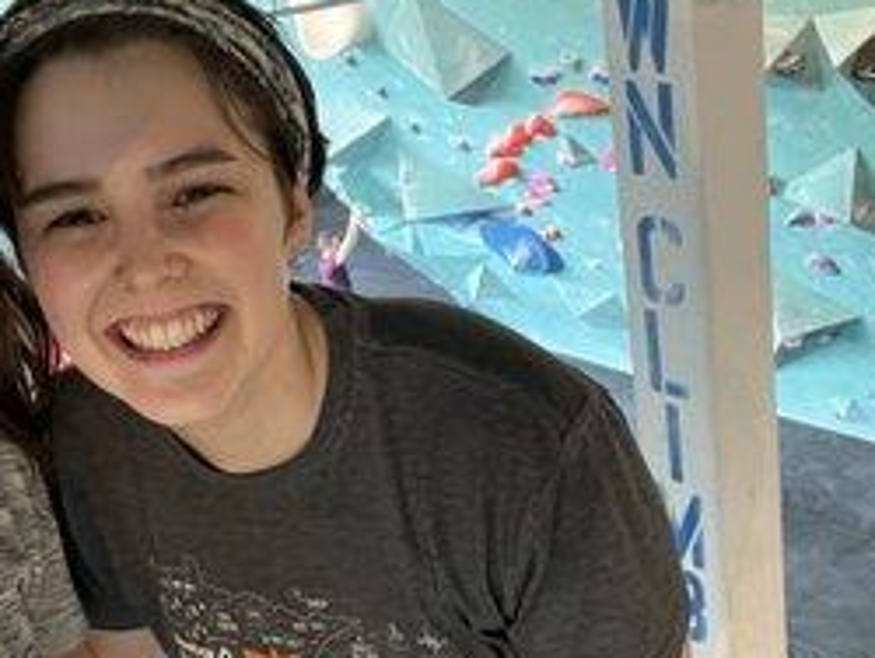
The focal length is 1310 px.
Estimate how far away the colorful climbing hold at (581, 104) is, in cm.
668.4
